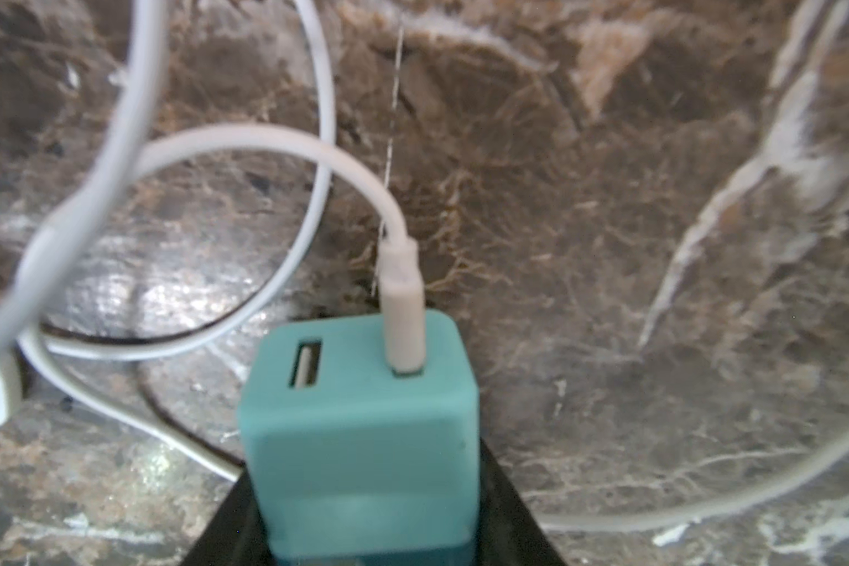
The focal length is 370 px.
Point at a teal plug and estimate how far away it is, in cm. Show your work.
Pixel: (360, 443)
Edges: (246, 457), (478, 440)
Span in pixels = √((478 - 246)² + (457 - 440)²) = 233 px
Physical span ≈ 3.9 cm
Distance = focal length · physical span / span in pixels = 370 · 3.9 / 233 = 6.2 cm
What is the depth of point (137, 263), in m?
0.079
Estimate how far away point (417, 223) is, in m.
0.077
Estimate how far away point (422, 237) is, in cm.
7.8
